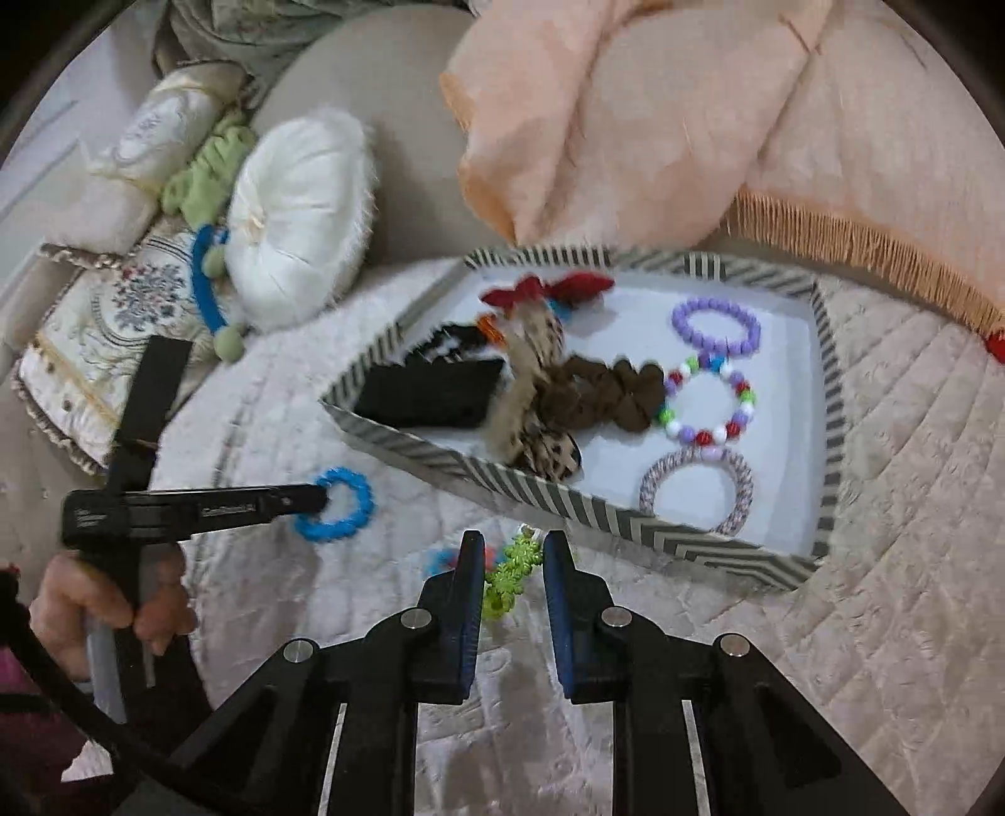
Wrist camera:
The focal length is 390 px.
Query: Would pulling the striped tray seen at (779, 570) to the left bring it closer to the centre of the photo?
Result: Yes.
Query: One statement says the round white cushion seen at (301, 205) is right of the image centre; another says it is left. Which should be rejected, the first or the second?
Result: The first.
